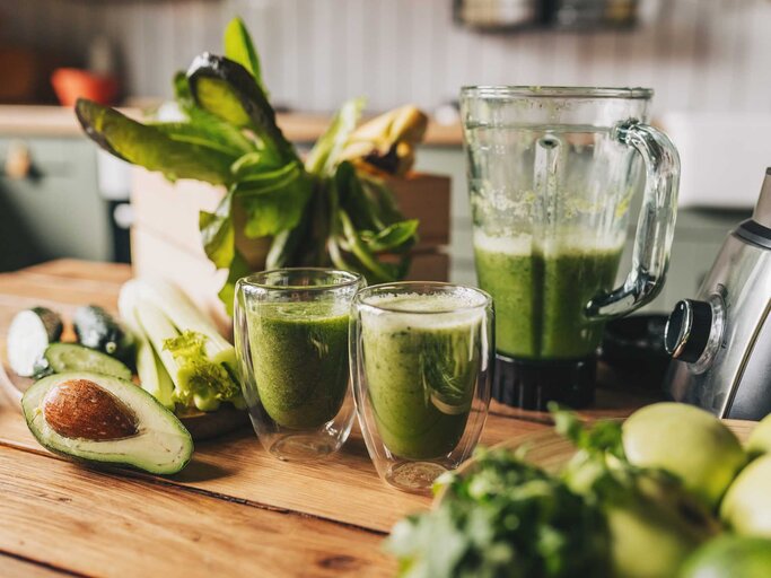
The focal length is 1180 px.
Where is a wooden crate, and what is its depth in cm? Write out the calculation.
Position in the image: (199, 274)
Endpoints: (131, 238), (447, 225)
Size in pixels = sqrt((447 - 131)**2 + (238 - 225)**2) = 316 px
True size ~ 30.0 cm
Depth = focal length * true size / size in pixels = 1180 * 30.0 / 316 = 112.0 cm
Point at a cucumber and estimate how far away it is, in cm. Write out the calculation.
Position in the image: (82, 360)
Endpoints: (44, 355), (130, 369)
Size in pixels = sqrt((130 - 44)**2 + (369 - 355)**2) = 87 px
True size ~ 6.6 cm
Depth = focal length * true size / size in pixels = 1180 * 6.6 / 87 = 89.5 cm
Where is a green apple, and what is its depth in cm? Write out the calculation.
Position in the image: (685, 447)
Endpoints: (628, 419), (735, 473)
Size in pixels = sqrt((735 - 628)**2 + (473 - 419)**2) = 120 px
True size ~ 6.7 cm
Depth = focal length * true size / size in pixels = 1180 * 6.7 / 120 = 65.9 cm
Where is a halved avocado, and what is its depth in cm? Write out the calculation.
Position in the image: (105, 423)
Endpoints: (24, 396), (191, 450)
Size in pixels = sqrt((191 - 24)**2 + (450 - 396)**2) = 176 px
True size ~ 11.5 cm
Depth = focal length * true size / size in pixels = 1180 * 11.5 / 176 = 77.1 cm
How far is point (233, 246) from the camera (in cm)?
93.9
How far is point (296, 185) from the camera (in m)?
0.953
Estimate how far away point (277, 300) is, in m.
0.799
